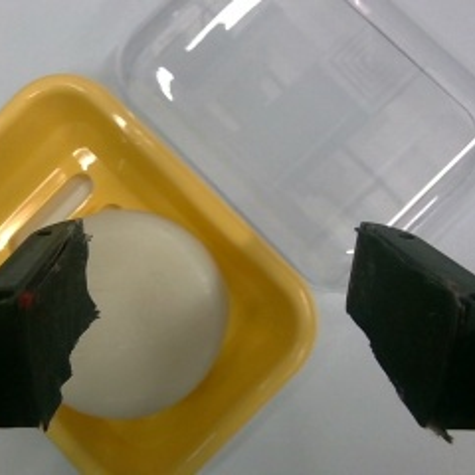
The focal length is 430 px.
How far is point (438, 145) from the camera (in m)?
0.17
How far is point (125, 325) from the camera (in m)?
0.13
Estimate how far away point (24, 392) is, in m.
0.07
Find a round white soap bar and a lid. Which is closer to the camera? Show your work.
Round white soap bar: at (147, 349), depth ≈ 12.6 cm
Lid: at (333, 123), depth ≈ 17.3 cm
Compare the depths: 12.6 < 17.3
Closer: round white soap bar
